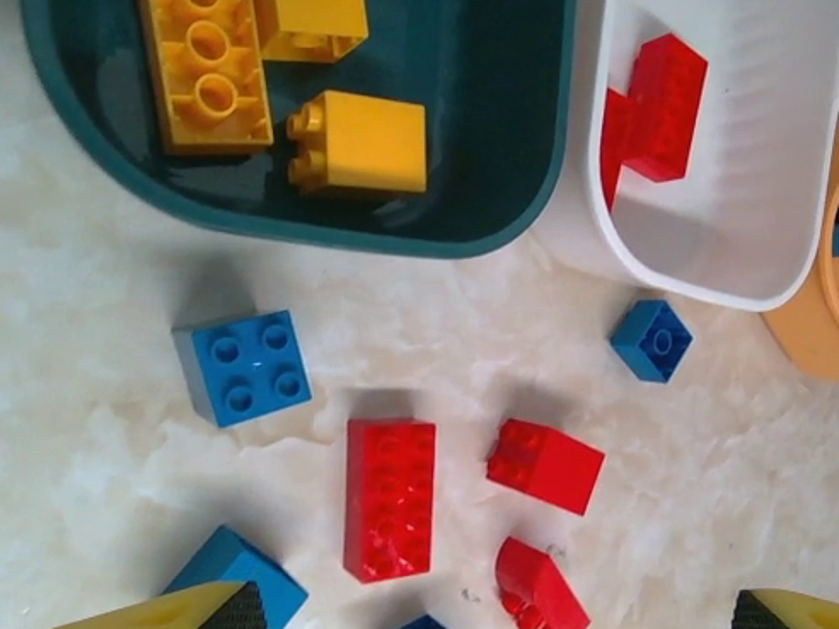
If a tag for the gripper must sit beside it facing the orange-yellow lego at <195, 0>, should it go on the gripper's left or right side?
Left
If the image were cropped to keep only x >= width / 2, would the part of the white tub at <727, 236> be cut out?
No
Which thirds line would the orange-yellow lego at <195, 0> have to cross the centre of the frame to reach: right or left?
Right
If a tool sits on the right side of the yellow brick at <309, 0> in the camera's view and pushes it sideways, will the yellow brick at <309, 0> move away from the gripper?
Yes
